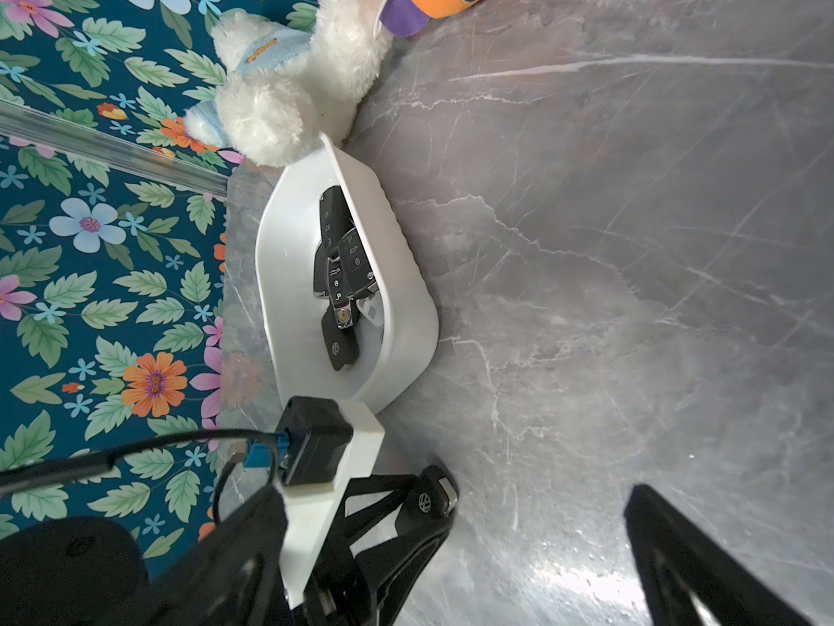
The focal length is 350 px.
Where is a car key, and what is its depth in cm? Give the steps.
Location: (341, 340)
Edge pixels: (327, 309), (349, 365)
Size in the image = sqrt((349 - 327)**2 + (365 - 309)**2) = 60 px
Actual size ~ 6.0 cm
Depth = focal length * actual size / size in the image = 350 * 6.0 / 60 = 35.0 cm
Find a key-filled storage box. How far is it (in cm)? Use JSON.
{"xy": [396, 346], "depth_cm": 22.8}
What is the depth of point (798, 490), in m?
0.145
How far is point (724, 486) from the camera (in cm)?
16.0
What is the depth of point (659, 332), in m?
0.184
